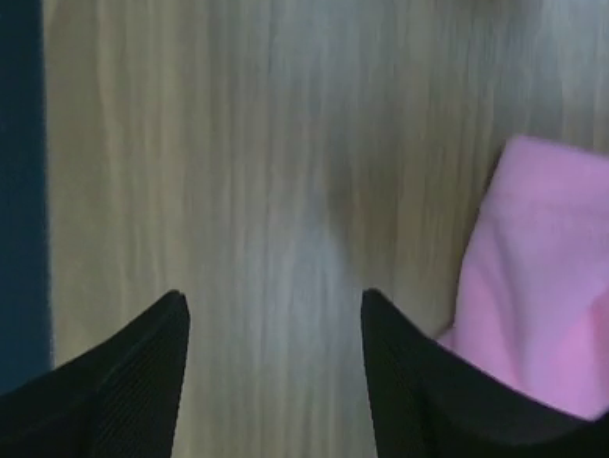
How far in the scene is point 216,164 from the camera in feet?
0.726

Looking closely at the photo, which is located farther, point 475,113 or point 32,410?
point 475,113

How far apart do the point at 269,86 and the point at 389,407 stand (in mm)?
136

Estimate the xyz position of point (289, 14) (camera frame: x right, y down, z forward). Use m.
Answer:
(-0.005, -0.071, 0.204)

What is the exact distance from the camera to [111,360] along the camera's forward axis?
98 millimetres

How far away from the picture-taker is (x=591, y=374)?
0.185 metres

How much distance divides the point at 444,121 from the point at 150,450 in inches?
5.39

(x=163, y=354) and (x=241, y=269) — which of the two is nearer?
(x=163, y=354)

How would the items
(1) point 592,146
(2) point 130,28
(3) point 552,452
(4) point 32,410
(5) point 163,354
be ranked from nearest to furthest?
(3) point 552,452, (4) point 32,410, (5) point 163,354, (1) point 592,146, (2) point 130,28

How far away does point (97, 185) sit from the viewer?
23.6 centimetres

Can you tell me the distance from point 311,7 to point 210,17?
1.43 inches

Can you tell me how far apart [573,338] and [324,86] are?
11.1 centimetres

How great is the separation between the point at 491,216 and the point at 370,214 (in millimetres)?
40

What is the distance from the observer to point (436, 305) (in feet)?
0.690

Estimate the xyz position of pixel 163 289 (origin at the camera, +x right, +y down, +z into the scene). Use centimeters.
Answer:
(-5.4, 2.3, 23.7)

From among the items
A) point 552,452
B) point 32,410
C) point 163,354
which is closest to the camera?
point 552,452

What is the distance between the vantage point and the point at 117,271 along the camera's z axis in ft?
0.789

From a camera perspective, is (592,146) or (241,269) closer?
(592,146)

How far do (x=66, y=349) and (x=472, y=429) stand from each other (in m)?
0.224

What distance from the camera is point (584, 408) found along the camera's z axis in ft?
0.615

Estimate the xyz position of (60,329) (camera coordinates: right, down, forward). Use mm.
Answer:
(-101, 41, 253)

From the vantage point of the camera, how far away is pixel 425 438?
73 millimetres

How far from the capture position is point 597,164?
0.172 metres
